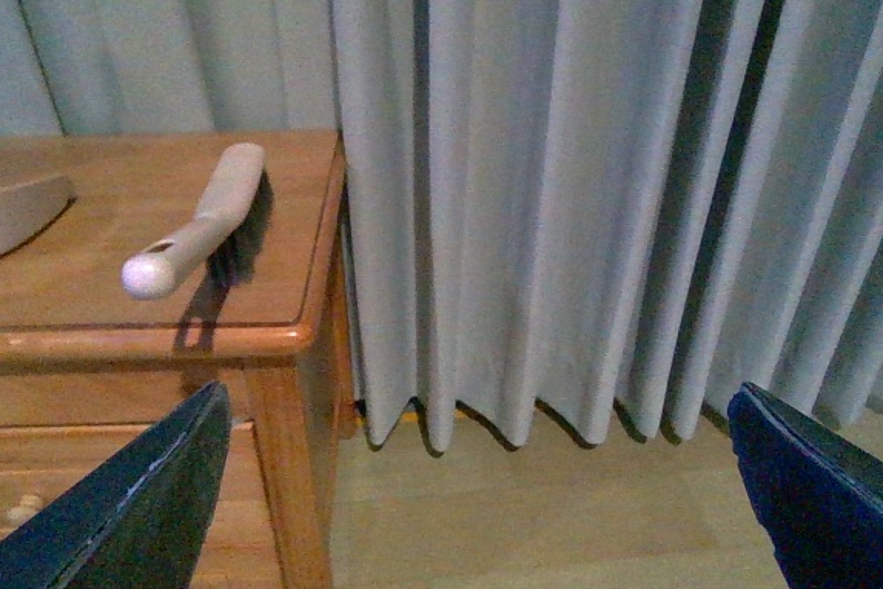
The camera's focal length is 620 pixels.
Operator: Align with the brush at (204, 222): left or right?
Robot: left
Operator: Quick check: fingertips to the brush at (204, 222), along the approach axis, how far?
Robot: 0.275 m
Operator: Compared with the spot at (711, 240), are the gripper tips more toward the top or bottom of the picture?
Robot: bottom
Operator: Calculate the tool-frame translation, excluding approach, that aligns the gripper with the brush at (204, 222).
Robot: left: 0.150 m; down: 0.100 m
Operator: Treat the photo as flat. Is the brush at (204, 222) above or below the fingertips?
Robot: above
